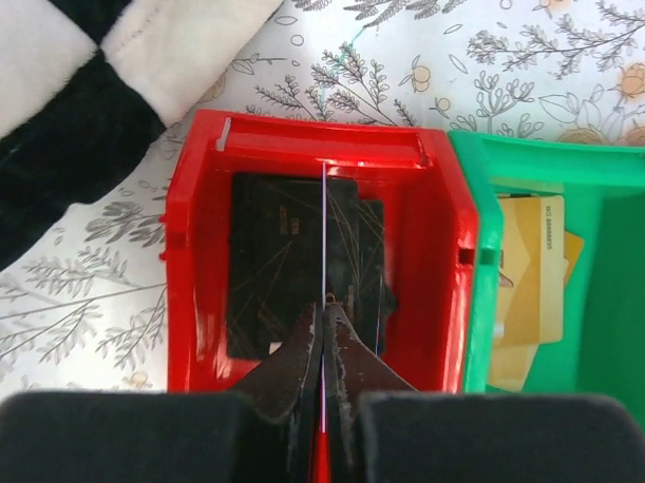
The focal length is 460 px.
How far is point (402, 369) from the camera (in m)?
0.241
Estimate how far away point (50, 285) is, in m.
0.242
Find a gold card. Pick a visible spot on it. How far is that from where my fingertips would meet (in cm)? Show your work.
Where the fingertips would meet: at (323, 314), depth: about 14.9 cm
Gold card: at (531, 258), depth: about 26.2 cm
Ahead = object depth - fingertip depth = 26.2 - 14.9 = 11.3 cm
Right of the fingertips: about 11.9 cm
Down from the fingertips: about -1.8 cm
Total distance = sqrt(ahead^2 + right^2 + down^2) = sqrt(11.3^2 + 11.9^2 + (-1.8)^2) = 16.5 cm
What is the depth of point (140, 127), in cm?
20.3
